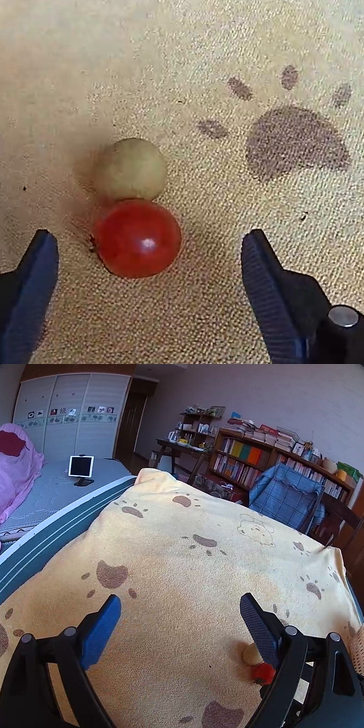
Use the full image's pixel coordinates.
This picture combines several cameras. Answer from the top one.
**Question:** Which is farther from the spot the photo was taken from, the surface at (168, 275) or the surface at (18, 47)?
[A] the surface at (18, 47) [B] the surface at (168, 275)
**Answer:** A

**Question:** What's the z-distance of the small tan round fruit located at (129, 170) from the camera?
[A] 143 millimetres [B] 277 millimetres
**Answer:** A

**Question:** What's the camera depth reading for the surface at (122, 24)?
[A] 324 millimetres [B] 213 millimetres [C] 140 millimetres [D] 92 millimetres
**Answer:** B

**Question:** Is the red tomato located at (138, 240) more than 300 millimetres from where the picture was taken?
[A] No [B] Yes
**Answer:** A

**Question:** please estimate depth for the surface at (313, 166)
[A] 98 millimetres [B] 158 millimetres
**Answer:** B

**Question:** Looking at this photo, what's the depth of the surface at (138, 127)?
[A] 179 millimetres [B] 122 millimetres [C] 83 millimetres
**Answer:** A

